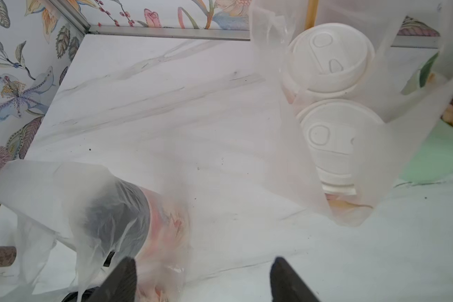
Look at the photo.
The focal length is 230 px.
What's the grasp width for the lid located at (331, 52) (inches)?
3.1 inches
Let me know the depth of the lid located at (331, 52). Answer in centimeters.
23.6 centimeters
